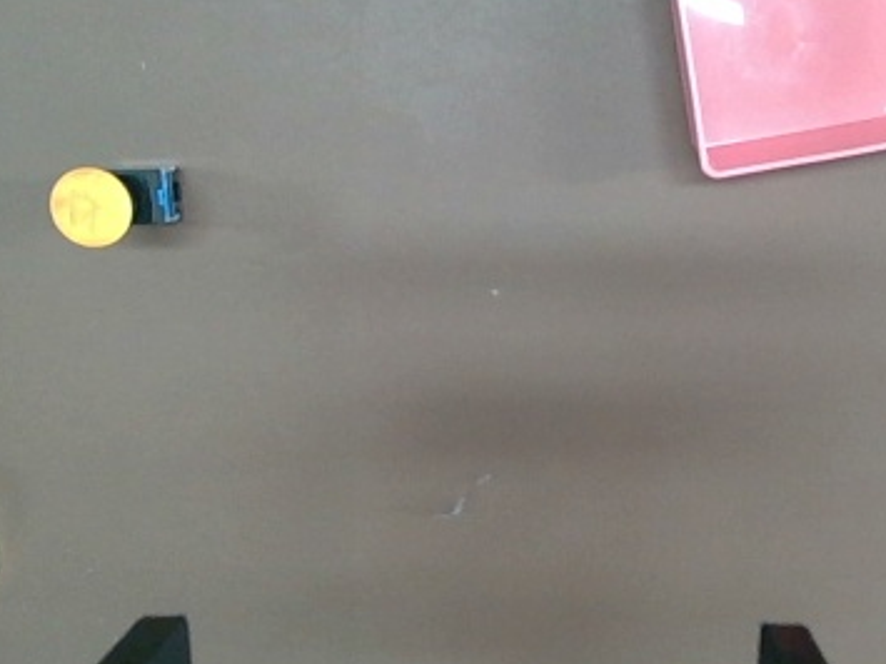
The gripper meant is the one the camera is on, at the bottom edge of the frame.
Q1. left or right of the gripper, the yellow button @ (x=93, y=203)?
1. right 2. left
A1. 2

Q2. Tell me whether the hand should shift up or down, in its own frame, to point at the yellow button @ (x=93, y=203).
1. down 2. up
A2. 2

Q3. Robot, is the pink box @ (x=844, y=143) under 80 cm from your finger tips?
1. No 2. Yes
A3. 2

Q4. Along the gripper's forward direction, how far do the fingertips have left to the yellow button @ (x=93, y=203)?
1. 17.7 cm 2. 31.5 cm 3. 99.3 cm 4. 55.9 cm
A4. 2

